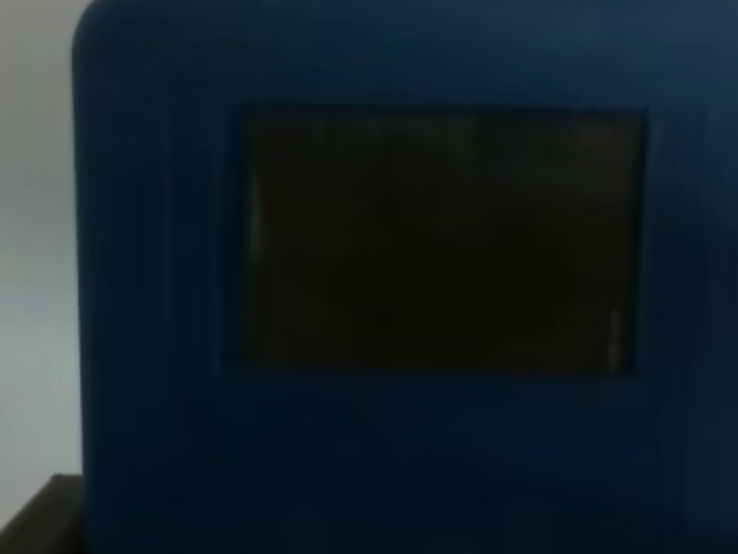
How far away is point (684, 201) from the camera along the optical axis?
0.096 meters

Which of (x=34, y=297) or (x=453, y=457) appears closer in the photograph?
(x=453, y=457)

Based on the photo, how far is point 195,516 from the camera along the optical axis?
3.94 inches

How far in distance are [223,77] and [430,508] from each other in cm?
3.6

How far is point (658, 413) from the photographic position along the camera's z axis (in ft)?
0.324

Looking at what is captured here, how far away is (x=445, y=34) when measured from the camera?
9.4 centimetres

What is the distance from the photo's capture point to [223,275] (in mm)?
97

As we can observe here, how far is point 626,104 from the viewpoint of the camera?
0.094m

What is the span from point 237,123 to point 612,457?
0.038m

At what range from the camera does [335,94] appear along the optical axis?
3.71 inches

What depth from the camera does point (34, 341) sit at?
10.79 inches

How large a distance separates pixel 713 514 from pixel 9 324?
0.201 meters

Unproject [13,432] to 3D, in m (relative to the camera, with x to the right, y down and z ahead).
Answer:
(-0.076, 0.033, 0.276)

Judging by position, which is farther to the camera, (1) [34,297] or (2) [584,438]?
(1) [34,297]

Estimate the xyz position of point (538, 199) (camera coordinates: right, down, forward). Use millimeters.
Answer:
(13, -6, 96)

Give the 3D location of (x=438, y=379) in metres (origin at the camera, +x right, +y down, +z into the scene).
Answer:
(0.005, 0.008, 0.098)

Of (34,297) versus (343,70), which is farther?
(34,297)

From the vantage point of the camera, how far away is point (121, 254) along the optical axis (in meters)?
0.096
